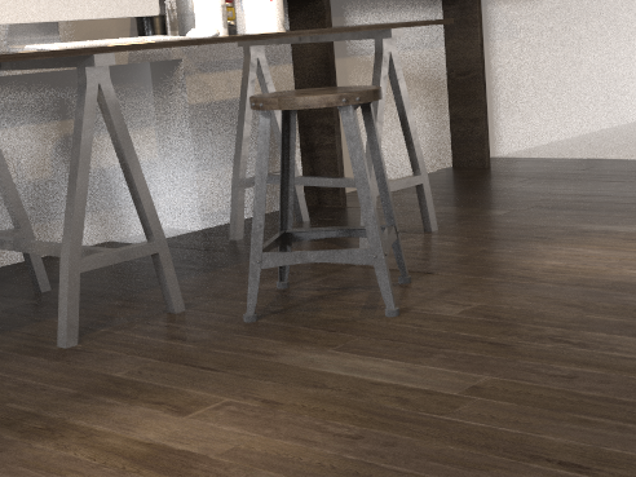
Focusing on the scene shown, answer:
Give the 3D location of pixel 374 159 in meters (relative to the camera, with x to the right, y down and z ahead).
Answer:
(0.14, -0.20, 2.89)

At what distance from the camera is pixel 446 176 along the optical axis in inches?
190

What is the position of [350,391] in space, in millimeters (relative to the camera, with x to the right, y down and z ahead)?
(63, 286, 2148)

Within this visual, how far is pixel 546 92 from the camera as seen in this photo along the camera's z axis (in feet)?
18.6

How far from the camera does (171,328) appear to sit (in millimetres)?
2722

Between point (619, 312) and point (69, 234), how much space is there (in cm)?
125

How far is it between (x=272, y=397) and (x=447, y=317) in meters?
0.60

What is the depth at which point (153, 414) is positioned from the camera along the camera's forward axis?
2.12m

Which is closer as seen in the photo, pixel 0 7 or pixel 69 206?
pixel 69 206

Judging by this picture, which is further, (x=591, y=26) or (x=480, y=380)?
(x=591, y=26)

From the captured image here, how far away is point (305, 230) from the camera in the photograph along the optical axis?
2.96 m

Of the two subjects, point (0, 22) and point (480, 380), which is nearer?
point (480, 380)

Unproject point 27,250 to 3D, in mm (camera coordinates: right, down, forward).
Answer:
(-728, 29, 2952)

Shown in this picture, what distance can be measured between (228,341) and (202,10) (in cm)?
115

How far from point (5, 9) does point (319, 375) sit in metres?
1.30

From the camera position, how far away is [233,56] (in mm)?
4091

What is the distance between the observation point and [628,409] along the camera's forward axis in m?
1.91

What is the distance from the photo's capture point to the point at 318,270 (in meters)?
3.20

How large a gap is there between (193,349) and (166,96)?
1687 mm

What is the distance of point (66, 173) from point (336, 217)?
3.02ft

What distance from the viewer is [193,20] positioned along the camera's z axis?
338cm

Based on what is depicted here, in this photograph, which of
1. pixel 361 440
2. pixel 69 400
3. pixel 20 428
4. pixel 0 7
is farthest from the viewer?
pixel 0 7

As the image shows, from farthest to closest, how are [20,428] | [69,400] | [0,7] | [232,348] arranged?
1. [0,7]
2. [232,348]
3. [69,400]
4. [20,428]
